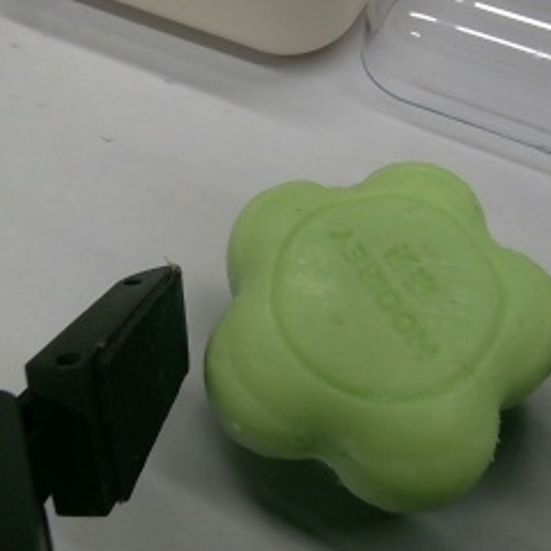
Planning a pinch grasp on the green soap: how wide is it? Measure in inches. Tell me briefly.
Somewhere near 2.3 inches.

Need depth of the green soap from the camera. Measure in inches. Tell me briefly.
3.1 inches from the camera.

